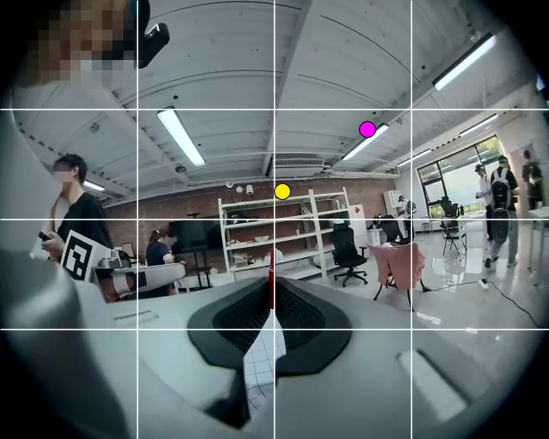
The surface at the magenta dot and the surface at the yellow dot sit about 7.8ft from each other.
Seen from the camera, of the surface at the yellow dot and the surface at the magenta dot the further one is the surface at the yellow dot.
